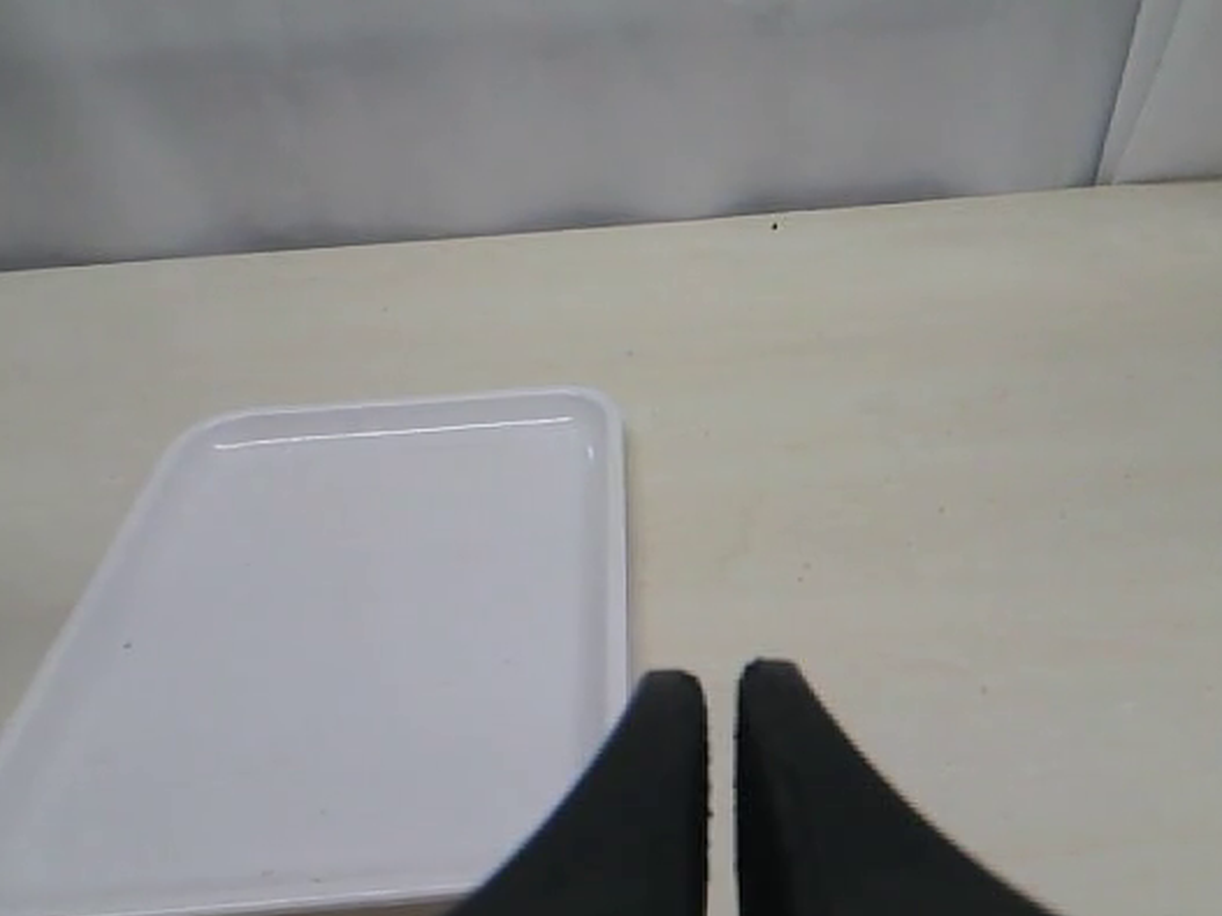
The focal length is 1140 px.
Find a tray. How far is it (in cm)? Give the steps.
Pixel: (332, 645)
Opposite edges: (28, 690), (627, 648)
Span in the image = sqrt((627 - 28)^2 + (690 - 648)^2) = 600 px
Actual span: about 20.3 cm
Distance = focal length * actual span / span in the image = 1140 * 20.3 / 600 = 38.6 cm
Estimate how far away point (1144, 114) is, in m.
0.710
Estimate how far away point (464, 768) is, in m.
0.361
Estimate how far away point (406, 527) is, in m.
0.468
